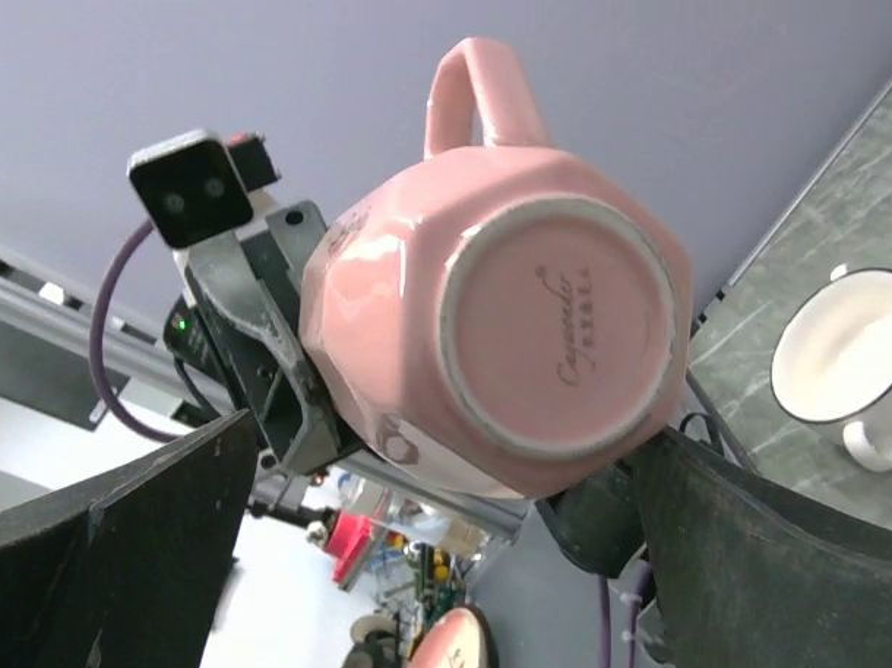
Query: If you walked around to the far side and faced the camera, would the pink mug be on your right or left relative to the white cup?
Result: right
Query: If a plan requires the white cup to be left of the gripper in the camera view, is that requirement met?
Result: no
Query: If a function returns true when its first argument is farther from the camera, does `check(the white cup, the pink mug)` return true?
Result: yes
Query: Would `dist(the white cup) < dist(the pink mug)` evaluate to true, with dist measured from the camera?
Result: no
